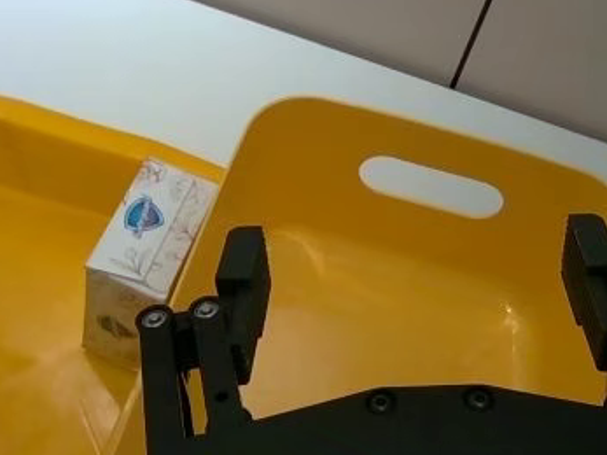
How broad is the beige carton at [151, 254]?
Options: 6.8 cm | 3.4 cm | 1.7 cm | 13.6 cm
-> 3.4 cm
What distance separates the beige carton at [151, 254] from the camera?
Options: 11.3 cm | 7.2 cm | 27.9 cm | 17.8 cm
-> 27.9 cm
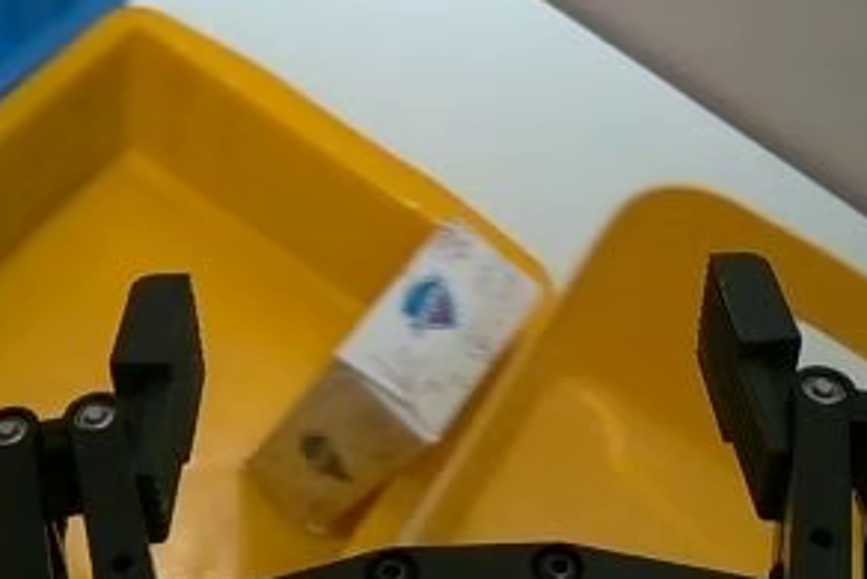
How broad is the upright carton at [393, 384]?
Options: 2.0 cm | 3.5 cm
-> 3.5 cm
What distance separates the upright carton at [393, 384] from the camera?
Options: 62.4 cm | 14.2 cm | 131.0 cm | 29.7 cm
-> 29.7 cm
